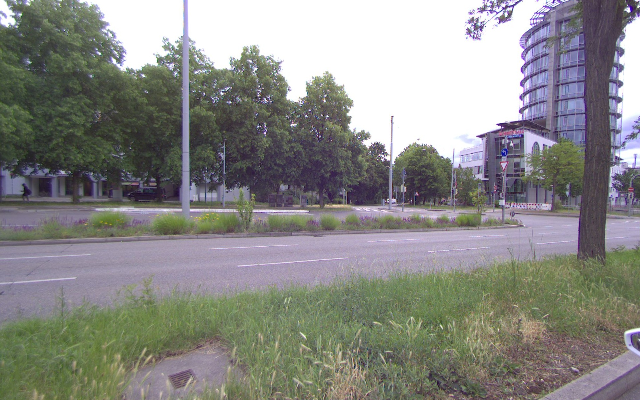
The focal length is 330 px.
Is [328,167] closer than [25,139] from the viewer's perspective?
No

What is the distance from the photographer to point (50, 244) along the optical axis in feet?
32.4

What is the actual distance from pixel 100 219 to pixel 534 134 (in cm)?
7606

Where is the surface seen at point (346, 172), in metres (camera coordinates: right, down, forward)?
(2.68, -3.27, 36.73)

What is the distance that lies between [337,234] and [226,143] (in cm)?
2073

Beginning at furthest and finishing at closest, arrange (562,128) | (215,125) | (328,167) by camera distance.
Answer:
(562,128)
(328,167)
(215,125)

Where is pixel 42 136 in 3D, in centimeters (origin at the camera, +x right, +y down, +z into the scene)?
(-1933, -437, 2269)

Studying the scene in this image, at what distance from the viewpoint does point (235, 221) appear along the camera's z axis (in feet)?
46.8

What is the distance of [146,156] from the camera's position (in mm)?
30278

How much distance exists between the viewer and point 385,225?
18.0 metres

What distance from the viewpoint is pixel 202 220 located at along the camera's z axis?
13.2 meters

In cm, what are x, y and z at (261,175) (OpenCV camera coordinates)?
(-627, -264, 3381)

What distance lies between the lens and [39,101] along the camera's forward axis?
2306 centimetres

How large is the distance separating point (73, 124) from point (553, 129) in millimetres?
91356

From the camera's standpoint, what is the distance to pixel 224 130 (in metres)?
31.6

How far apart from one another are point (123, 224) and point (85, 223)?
1.25 m

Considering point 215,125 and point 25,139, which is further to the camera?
point 215,125

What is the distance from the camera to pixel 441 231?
1674 centimetres

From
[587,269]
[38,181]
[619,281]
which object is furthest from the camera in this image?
[38,181]

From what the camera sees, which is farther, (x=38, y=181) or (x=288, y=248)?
(x=38, y=181)

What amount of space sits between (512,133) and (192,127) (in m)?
60.4

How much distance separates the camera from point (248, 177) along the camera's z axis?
110ft

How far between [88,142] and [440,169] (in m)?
54.1
